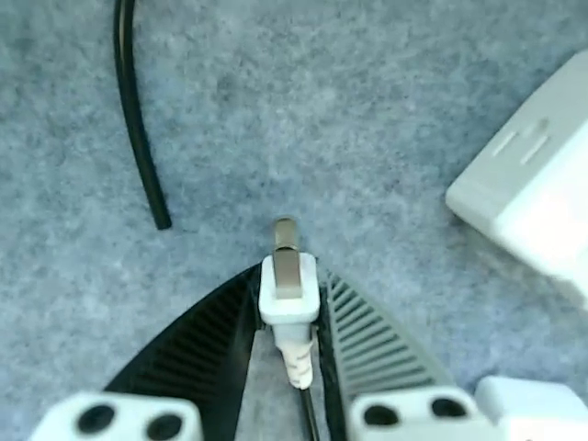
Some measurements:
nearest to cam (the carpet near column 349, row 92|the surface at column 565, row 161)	The surface at column 565, row 161
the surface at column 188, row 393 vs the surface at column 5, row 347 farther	The surface at column 5, row 347
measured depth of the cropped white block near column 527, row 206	0.081 metres
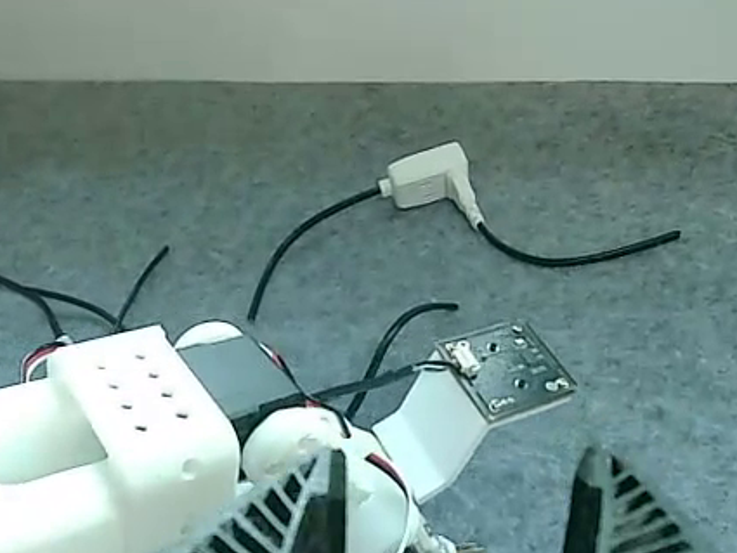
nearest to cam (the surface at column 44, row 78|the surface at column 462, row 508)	The surface at column 462, row 508
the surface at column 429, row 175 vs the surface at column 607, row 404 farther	The surface at column 429, row 175
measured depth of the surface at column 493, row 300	0.427 metres
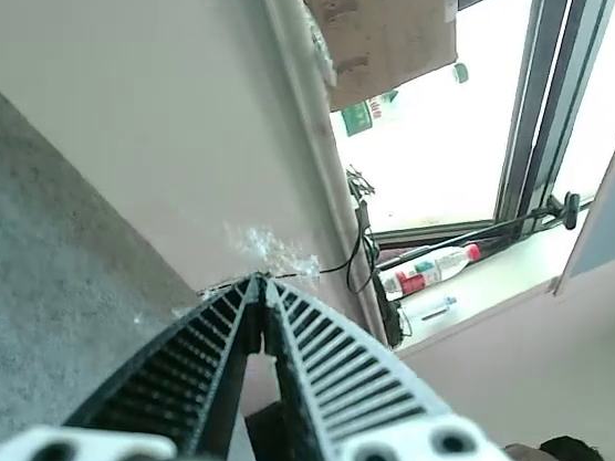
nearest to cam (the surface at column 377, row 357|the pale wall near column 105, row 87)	The surface at column 377, row 357
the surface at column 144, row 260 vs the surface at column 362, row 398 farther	The surface at column 144, row 260
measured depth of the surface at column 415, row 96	0.701 metres
